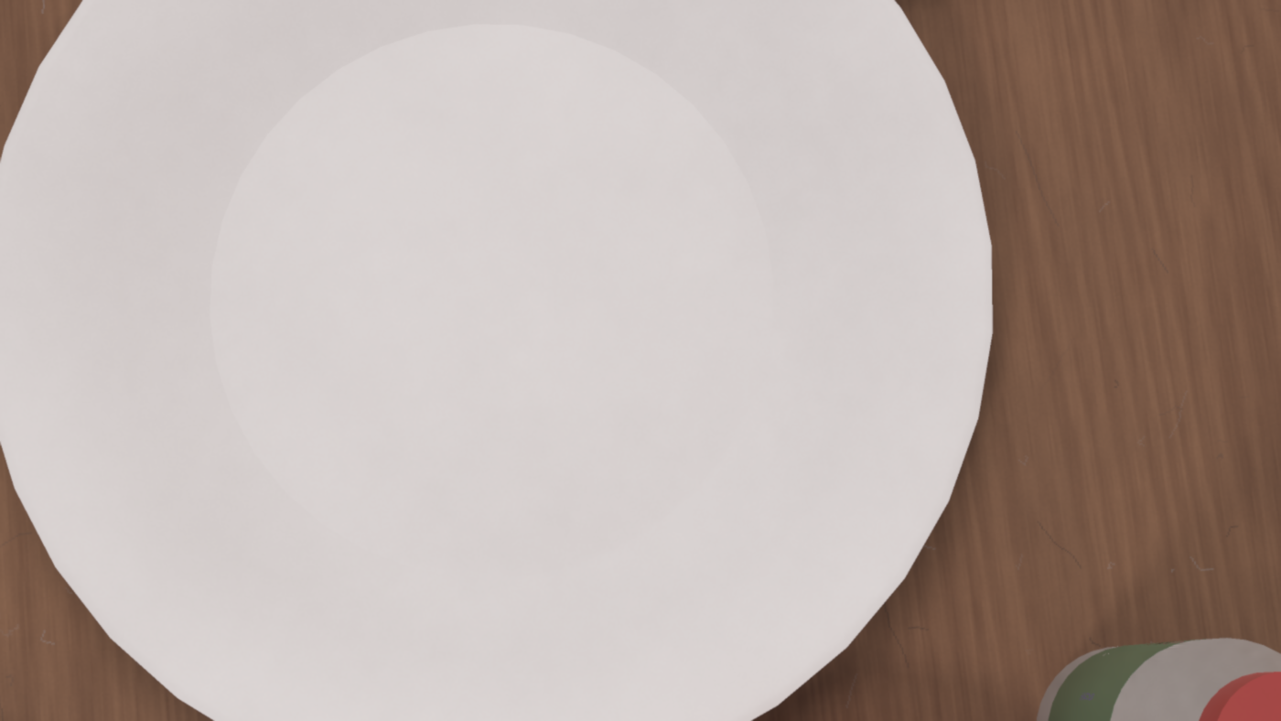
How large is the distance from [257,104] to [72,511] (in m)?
0.116

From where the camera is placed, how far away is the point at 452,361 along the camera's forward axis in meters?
0.549

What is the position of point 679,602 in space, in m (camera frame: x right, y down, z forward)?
(0.010, 0.061, 0.534)

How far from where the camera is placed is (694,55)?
560 mm

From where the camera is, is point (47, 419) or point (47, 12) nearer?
point (47, 419)

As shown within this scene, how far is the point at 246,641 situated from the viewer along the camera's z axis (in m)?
0.525

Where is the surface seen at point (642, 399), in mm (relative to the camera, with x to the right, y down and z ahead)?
(1, 10, 549)

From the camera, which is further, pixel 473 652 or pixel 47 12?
pixel 47 12

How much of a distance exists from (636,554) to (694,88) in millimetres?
123

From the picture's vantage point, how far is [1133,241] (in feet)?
1.839

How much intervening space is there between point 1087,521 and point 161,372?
0.791 ft

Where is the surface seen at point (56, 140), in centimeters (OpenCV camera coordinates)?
(-14.8, -5.6, 54.0)

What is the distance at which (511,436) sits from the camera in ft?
1.793

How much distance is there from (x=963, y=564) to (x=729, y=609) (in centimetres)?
6.4

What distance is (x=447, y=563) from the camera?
541mm

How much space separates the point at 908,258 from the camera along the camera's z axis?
0.543m

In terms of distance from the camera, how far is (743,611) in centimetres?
52.9

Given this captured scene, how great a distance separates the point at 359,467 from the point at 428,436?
19 millimetres

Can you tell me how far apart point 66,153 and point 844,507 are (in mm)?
217

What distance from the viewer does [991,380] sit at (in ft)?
1.819
